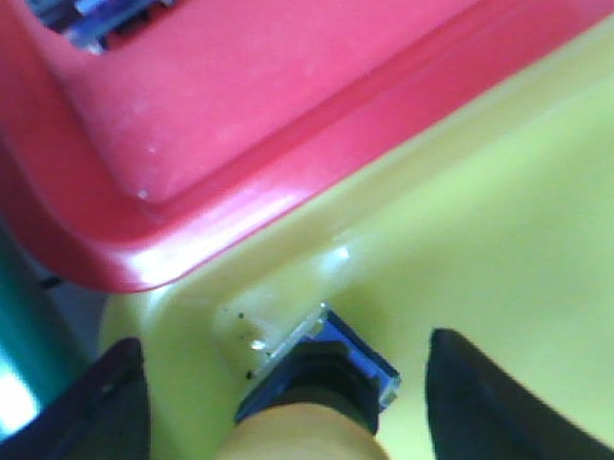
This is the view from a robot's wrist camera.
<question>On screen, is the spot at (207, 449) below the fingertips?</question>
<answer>Yes.</answer>
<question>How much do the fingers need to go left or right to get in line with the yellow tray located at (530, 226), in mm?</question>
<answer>Right by 68 millimeters.</answer>
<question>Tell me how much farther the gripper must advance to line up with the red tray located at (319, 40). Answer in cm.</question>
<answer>9.4 centimeters.</answer>
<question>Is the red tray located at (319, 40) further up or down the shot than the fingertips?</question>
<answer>Up.</answer>
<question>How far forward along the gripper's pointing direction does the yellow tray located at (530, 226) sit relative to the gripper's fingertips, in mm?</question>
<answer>72 millimeters.</answer>
